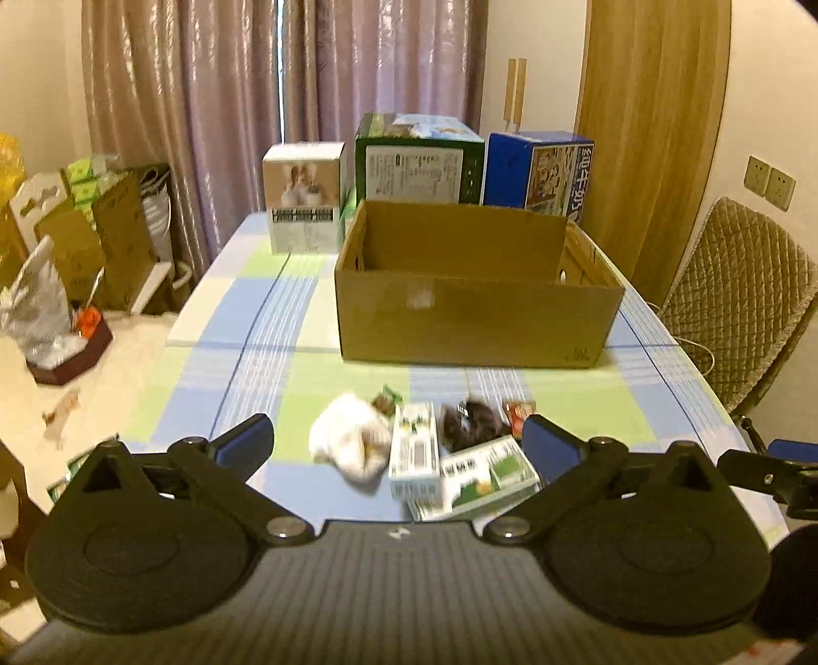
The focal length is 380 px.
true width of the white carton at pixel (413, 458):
39mm
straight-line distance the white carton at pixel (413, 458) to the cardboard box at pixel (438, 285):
185mm
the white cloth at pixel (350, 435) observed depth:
324mm
